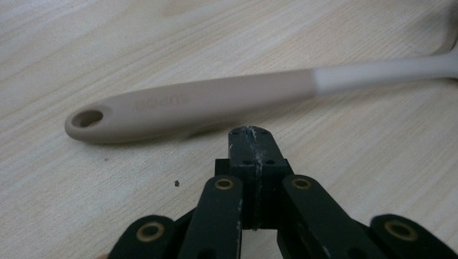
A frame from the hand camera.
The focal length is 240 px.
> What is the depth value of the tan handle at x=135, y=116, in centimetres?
10.6 centimetres.
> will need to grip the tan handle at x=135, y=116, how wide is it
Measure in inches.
0.8 inches.
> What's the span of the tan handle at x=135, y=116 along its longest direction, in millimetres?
121 millimetres.
